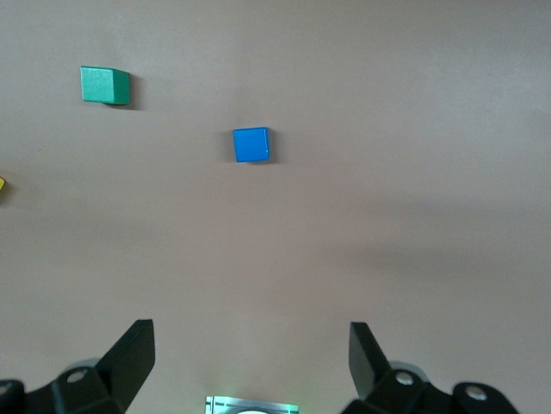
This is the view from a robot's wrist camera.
which of point (449, 364) and point (62, 130) does the camera see from farther away
Reply in plain English. Looking at point (449, 364) and point (62, 130), the one further back is point (449, 364).
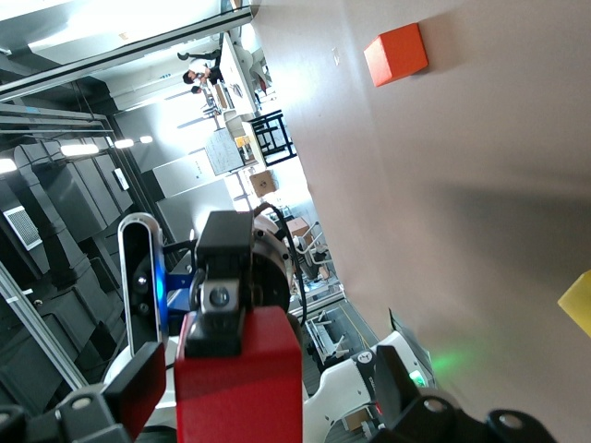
which of point (301, 45) and point (560, 426) does the camera see from farther away
Reply in plain English. Looking at point (301, 45) and point (560, 426), the one further back is point (301, 45).
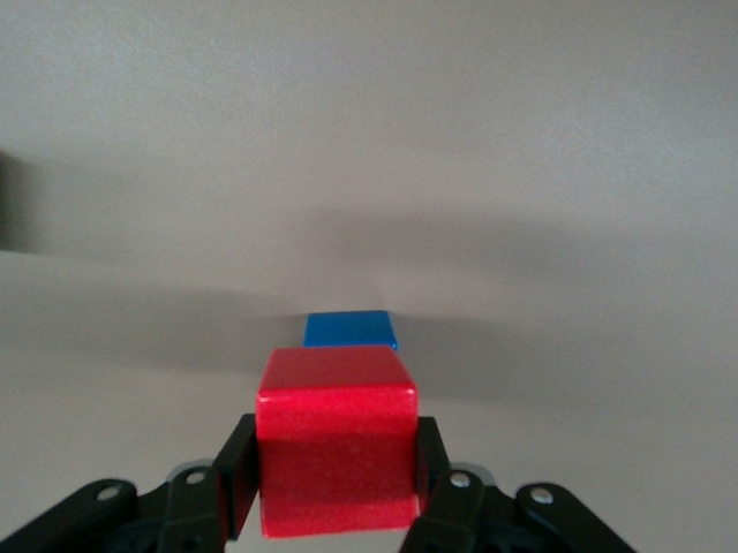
which of point (127, 198) and point (420, 356) does the camera see from farther away
Reply in plain English. Looking at point (127, 198) and point (420, 356), the one further back is point (420, 356).
